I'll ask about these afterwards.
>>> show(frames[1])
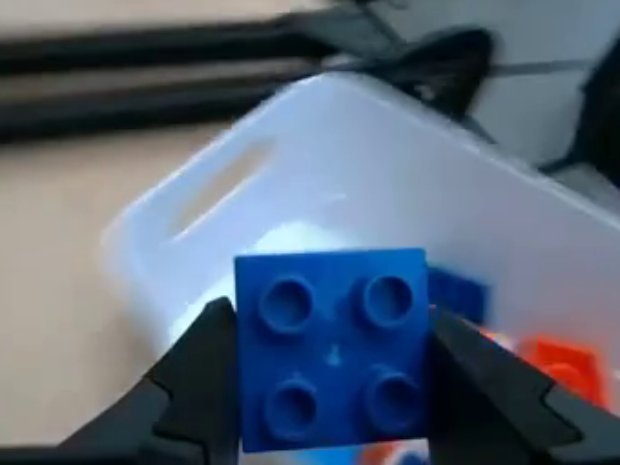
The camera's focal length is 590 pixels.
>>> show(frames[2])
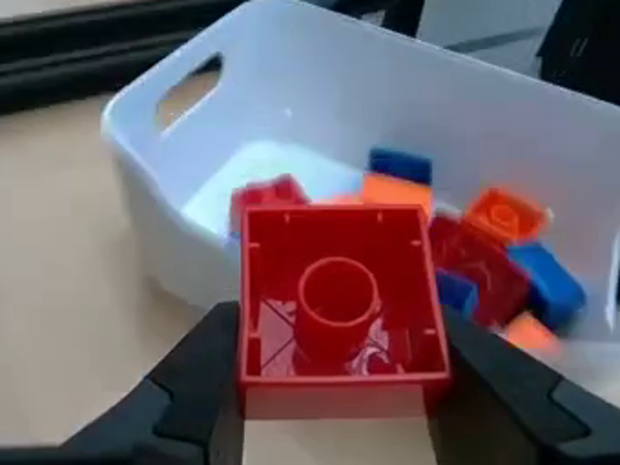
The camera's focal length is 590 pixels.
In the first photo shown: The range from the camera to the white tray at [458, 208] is 0.255 meters.
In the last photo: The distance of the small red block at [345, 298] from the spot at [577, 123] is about 0.218 meters.
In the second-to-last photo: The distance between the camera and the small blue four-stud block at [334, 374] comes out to 0.087 meters.
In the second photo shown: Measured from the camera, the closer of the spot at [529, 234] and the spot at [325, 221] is the spot at [325, 221].
